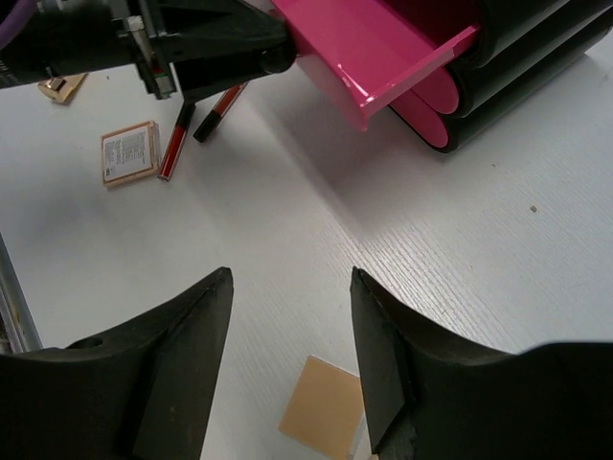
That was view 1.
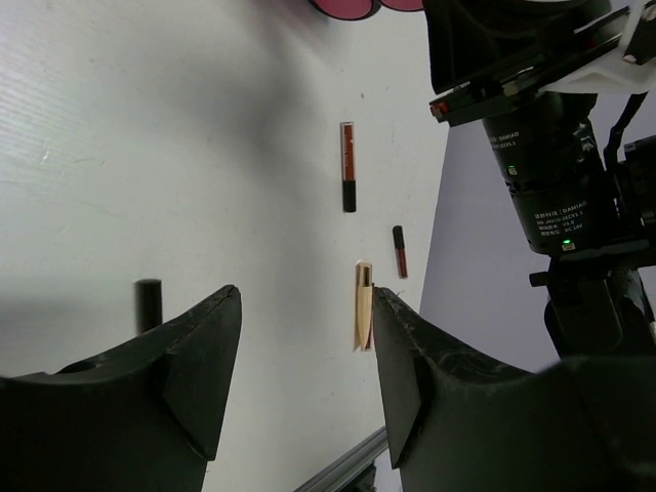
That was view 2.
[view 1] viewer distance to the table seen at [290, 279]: 36.8 cm
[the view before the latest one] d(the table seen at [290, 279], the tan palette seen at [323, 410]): 12.2 cm
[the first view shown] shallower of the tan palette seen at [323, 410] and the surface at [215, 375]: The surface at [215, 375]
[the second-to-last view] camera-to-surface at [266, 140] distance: 42.1 cm
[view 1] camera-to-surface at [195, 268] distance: 38.9 cm
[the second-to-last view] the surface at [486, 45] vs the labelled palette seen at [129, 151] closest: The surface at [486, 45]
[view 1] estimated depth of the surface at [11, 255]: 43.6 cm
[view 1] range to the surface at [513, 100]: 34.3 cm
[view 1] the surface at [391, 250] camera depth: 36.0 cm
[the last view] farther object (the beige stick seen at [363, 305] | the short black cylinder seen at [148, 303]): The beige stick
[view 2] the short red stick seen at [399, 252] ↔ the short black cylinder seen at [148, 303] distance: 46.1 cm
